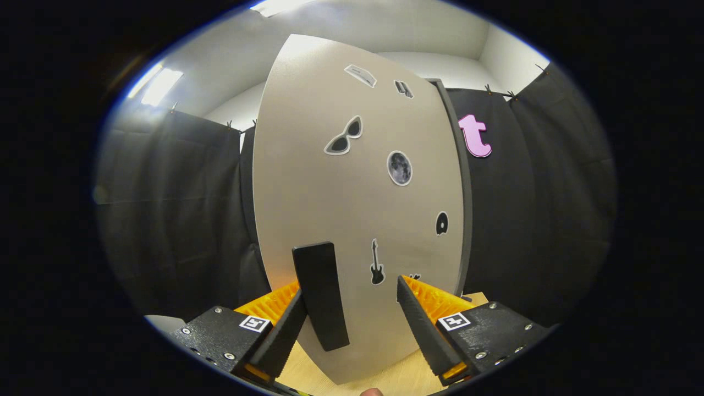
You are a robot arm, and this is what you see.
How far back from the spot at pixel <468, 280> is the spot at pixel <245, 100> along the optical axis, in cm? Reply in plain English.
The depth gap between the spot at pixel <468, 280> and the farther spot at pixel <245, 100> is 56 cm.
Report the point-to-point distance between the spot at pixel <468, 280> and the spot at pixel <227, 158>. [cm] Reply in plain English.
From the spot at pixel <468, 280> to the spot at pixel <227, 158> it is 160 cm.
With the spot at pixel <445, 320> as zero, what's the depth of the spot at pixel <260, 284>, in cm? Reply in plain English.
Seen from the camera, the spot at pixel <260, 284> lies further off than the spot at pixel <445, 320> by about 83 cm.
